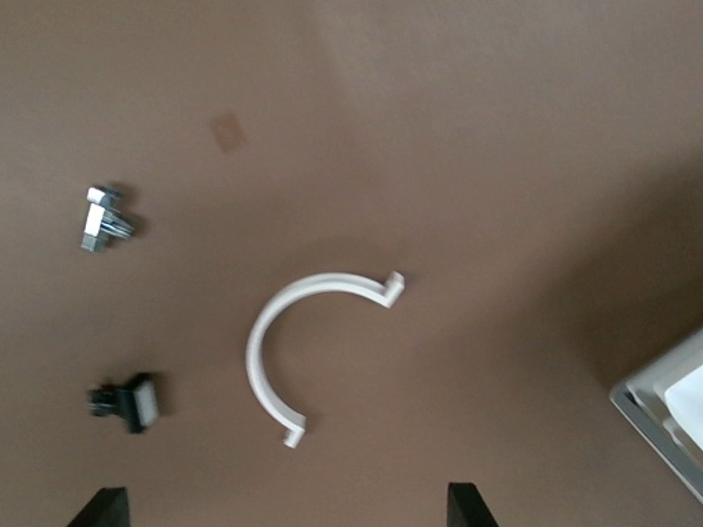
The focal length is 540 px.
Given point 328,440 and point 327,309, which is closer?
point 327,309

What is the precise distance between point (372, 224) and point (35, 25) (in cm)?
31.5

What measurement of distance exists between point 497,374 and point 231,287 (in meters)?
0.26

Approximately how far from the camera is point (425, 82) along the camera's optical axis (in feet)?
1.45

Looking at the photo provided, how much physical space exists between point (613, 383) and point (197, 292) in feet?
1.33

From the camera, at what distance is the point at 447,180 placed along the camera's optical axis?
1.520 feet

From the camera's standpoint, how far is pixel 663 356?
50.9cm

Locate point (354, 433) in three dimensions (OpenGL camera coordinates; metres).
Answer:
(0.003, -0.170, -0.527)

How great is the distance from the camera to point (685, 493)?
555 millimetres

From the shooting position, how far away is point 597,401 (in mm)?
524

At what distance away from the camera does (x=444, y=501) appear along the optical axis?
1.810 feet

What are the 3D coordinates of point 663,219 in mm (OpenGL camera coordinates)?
(269, 38, -477)

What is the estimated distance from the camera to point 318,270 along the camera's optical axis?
481 millimetres

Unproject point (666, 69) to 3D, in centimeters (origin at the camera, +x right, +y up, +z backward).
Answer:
(25.0, 15.3, -44.4)

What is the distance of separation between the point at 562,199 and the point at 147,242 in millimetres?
364

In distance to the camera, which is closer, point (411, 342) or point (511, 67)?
point (511, 67)

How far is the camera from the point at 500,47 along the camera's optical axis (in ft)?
1.43

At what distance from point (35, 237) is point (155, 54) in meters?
0.20

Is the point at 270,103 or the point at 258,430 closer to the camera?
the point at 270,103

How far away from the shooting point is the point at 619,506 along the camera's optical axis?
55.8cm

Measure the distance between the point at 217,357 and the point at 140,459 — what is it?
0.15 meters
